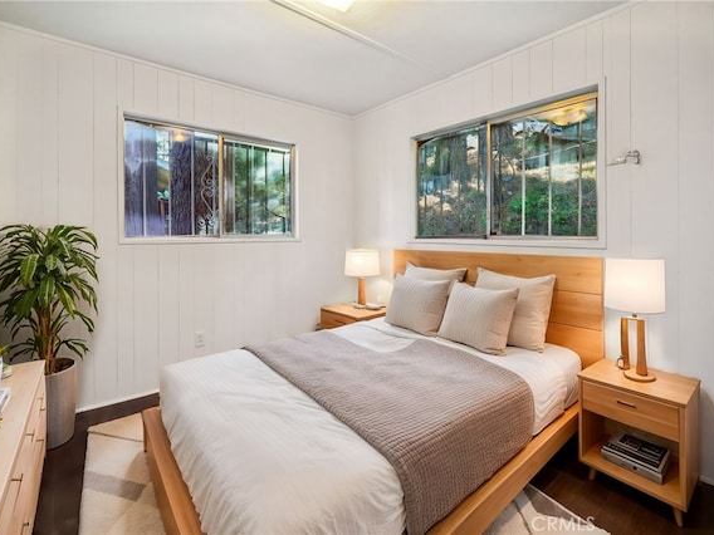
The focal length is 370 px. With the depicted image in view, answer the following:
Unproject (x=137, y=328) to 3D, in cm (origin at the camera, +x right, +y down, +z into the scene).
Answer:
(-176, 49, 290)

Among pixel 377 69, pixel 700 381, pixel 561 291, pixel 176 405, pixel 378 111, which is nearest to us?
pixel 176 405

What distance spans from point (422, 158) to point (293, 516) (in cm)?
321

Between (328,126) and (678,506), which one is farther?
(328,126)

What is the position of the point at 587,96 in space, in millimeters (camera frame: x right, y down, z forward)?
(1522, -1135, 2487)

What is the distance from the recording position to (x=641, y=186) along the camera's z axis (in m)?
2.23

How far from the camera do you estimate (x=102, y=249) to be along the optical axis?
2723 mm

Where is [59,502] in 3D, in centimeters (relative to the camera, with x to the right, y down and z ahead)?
(-148, 117, 178)

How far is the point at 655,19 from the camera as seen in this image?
2.15 metres

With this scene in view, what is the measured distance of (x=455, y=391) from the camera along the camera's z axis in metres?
1.74

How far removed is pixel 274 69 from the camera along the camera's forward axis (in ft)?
9.87

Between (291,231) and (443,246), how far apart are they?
1614 millimetres

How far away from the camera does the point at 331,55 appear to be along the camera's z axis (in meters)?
2.80

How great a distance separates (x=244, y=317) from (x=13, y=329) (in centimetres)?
165

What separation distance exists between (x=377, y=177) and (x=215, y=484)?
329 centimetres

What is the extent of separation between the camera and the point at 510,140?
2956 mm

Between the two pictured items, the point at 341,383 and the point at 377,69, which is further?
the point at 377,69

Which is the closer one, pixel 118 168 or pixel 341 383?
pixel 341 383

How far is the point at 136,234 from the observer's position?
297cm

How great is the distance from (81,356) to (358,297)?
2.39 m

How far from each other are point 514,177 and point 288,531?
9.21 feet

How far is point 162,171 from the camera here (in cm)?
313

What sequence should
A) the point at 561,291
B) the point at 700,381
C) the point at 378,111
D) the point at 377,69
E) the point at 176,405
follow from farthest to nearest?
1. the point at 378,111
2. the point at 377,69
3. the point at 561,291
4. the point at 700,381
5. the point at 176,405
